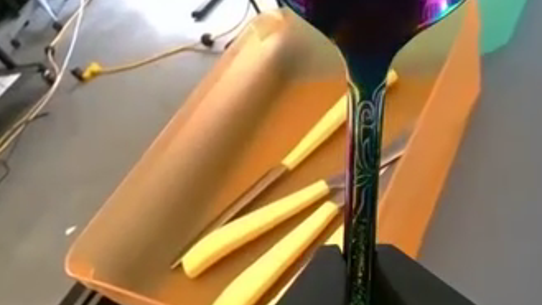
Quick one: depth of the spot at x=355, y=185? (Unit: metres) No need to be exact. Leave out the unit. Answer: 0.09
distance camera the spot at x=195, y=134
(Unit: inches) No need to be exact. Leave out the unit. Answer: 15
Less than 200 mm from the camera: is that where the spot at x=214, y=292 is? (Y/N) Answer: N
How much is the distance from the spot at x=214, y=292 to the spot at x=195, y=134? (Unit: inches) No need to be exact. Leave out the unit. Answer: 5
